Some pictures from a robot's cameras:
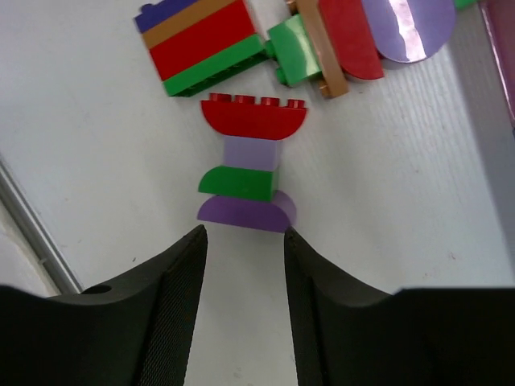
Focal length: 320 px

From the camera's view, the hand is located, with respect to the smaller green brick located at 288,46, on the left.
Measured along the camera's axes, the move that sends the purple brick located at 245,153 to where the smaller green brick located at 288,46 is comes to 2.4 centimeters to the right, 5.4 centimeters up and 2.2 centimeters back.
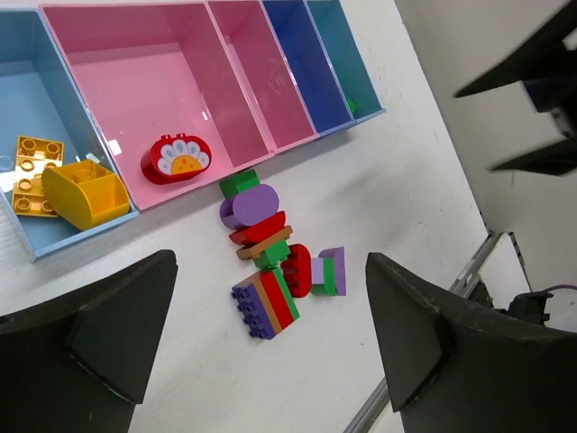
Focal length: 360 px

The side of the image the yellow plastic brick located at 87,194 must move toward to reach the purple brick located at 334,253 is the right.
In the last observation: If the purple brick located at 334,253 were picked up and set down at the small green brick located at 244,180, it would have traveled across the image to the left.
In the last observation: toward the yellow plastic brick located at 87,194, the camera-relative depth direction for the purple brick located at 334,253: closer
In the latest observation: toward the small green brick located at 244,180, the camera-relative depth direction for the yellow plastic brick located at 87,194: farther
